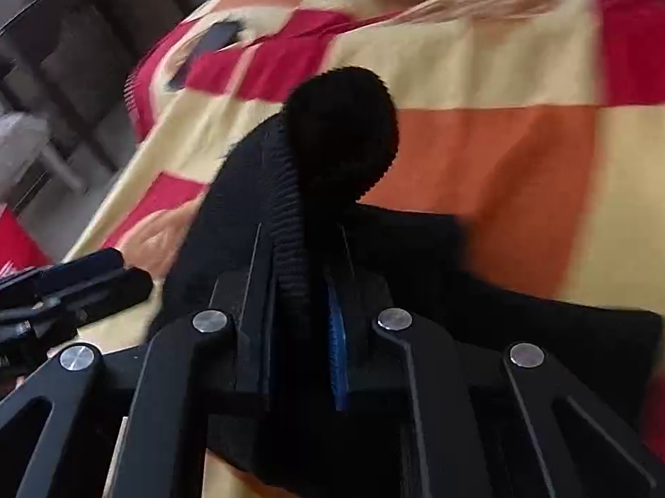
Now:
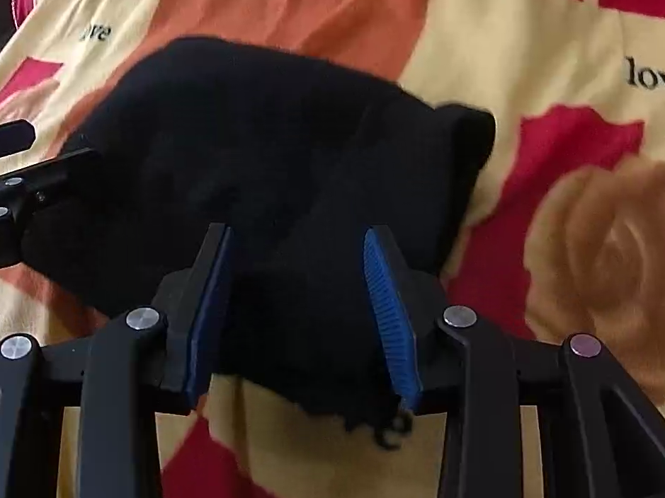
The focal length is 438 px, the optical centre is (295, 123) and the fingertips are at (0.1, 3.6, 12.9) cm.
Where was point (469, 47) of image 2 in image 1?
[649, 179]
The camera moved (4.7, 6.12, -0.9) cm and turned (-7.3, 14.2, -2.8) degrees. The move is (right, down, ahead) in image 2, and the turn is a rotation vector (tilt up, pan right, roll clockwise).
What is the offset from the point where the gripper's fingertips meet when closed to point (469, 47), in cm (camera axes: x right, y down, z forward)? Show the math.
Same point in image 1: (649, 179)
Lens distortion: too large to triangulate
Depth by eye ≈ 24.9 cm
Right of the camera ≈ 10.6 cm
Down from the camera ≈ -4.7 cm
Offset = (right, down, depth) - fingertips = (10.6, -4.7, 24.9) - (0.1, 3.6, 12.9) = (10.5, -8.3, 12.0) cm
Between the fingers? no
